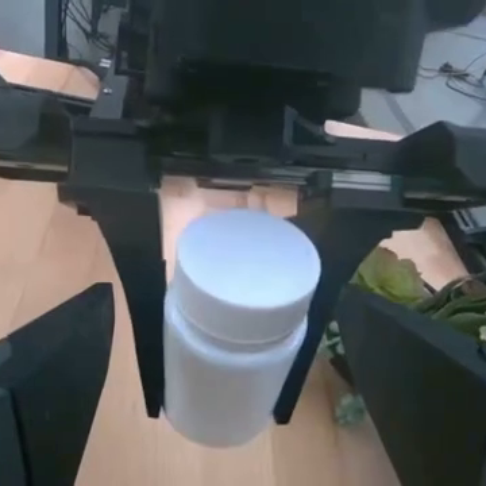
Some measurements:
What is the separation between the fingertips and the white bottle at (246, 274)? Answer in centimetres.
1.3
